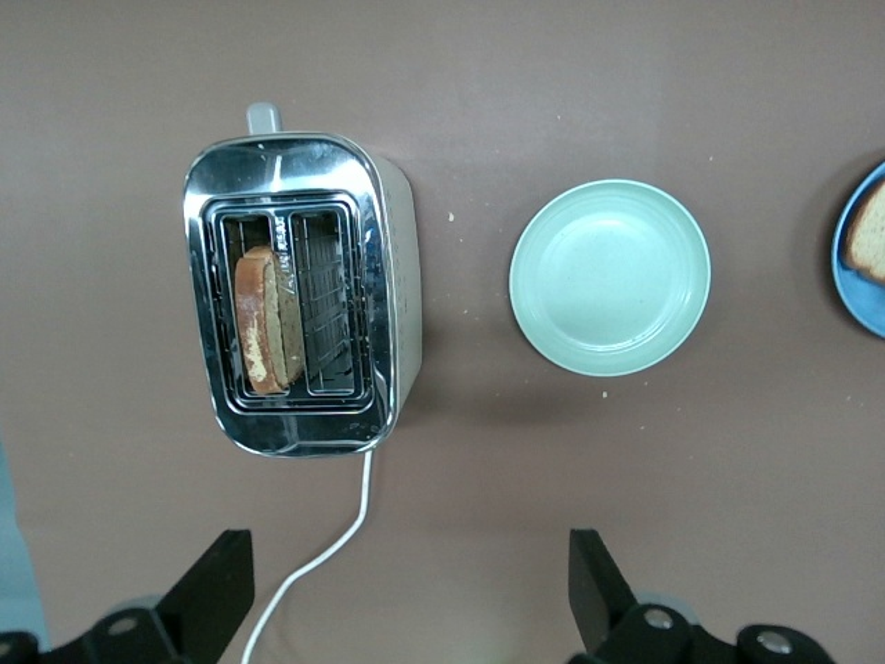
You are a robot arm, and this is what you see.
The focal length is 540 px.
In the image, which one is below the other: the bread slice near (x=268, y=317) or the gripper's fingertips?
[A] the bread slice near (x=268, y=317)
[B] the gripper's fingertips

[B] the gripper's fingertips

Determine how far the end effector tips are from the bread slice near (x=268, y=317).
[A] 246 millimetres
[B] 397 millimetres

[A] 246 millimetres

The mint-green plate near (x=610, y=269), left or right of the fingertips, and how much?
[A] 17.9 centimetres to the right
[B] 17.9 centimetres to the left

[A] 17.9 centimetres to the right

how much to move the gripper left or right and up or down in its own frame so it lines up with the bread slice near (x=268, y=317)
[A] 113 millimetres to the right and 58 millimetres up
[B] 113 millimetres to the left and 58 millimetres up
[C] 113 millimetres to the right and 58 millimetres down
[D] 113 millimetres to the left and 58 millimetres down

[B] 113 millimetres to the left and 58 millimetres up

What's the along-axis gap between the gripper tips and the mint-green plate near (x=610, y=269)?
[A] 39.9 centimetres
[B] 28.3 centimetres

[A] 39.9 centimetres

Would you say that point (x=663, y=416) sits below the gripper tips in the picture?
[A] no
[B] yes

[A] no

